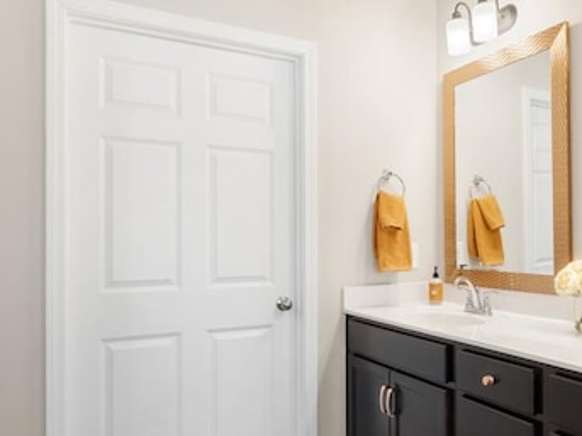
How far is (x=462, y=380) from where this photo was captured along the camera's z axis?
165 cm

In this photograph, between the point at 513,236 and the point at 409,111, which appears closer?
the point at 513,236

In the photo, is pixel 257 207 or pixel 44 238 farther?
pixel 257 207

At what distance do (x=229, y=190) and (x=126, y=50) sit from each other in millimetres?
663

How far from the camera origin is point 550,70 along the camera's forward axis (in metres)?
2.00

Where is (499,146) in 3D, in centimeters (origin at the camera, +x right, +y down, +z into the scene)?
(94, -32, 227)

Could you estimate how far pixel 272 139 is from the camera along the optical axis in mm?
2393

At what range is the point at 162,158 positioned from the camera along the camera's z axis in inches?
87.1

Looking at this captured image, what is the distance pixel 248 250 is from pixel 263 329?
361 mm

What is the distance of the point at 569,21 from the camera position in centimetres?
195

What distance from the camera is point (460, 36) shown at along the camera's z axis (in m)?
2.35

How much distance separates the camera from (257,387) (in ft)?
7.64

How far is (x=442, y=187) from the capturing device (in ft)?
8.60

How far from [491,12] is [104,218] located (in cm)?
180

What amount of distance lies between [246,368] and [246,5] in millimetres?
1555

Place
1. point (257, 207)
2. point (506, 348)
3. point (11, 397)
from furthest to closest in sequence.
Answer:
point (257, 207)
point (11, 397)
point (506, 348)

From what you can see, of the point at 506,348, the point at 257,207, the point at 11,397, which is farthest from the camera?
the point at 257,207

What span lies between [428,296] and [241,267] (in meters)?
0.95

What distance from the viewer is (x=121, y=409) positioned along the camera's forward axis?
2.13 meters

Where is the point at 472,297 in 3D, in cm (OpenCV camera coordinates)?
(82, 36, 226)

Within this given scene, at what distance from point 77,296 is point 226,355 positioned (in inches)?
24.6

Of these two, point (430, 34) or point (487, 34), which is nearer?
point (487, 34)

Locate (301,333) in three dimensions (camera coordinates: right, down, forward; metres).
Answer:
(0.05, 0.52, 2.36)
